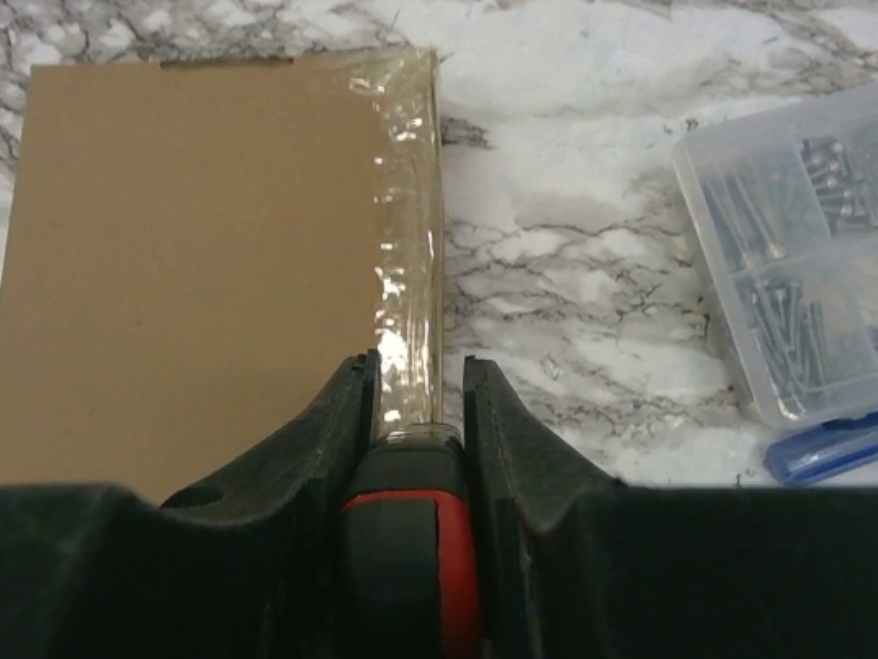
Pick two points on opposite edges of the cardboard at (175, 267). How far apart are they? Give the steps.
Real span ≈ 15.9 cm
Opposite edges: (8, 250), (382, 288)
Span in pixels = √((382 − 8)² + (288 − 250)²) = 376 px
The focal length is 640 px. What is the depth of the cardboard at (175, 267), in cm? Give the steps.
Depth = focal length × real span ÷ span in pixels = 640 × 15.9 ÷ 376 = 27.1 cm
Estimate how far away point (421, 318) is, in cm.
25.3
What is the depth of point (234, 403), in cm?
25.0
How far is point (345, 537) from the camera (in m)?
0.082
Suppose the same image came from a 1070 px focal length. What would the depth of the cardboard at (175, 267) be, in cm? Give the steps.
Depth = focal length × real span ÷ span in pixels = 1070 × 15.9 ÷ 376 = 45.2 cm
